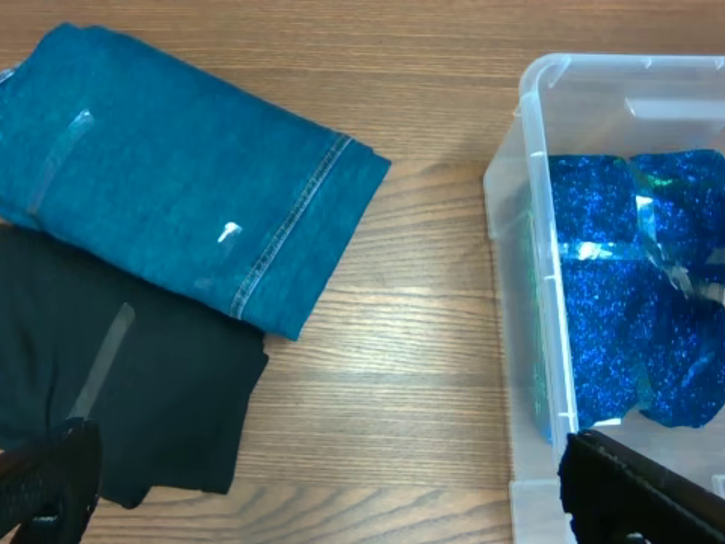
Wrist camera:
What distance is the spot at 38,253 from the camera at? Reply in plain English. Around 0.370m.
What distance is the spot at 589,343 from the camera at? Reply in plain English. Around 0.376m.
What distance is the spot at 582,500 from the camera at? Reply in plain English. Around 0.092m.
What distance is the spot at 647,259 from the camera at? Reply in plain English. Around 0.389m.
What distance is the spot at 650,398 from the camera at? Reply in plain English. Around 0.382m.
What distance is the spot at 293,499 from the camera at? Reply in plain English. Around 0.386m.
